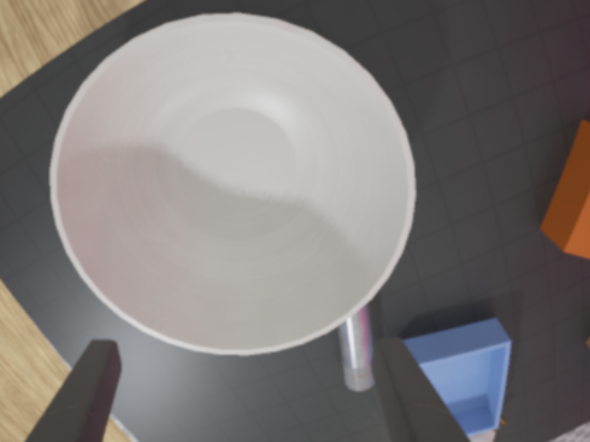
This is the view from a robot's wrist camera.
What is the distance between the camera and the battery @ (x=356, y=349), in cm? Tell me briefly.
Depth: 28.1 cm.
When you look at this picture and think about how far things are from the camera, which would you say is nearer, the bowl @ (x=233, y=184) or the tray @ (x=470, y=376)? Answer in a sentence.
I'd say the bowl.
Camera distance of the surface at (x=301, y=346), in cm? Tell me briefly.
Depth: 30.4 cm.
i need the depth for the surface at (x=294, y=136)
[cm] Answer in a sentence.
The camera is 24.0 cm from the surface at (x=294, y=136).
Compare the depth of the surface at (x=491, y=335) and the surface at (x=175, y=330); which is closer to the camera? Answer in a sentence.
That's the surface at (x=175, y=330).
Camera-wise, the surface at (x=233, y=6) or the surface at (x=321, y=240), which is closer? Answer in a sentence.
I'd say the surface at (x=233, y=6).
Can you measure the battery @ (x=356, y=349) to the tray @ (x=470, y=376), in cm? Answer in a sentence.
The distance is about 11.0 cm.
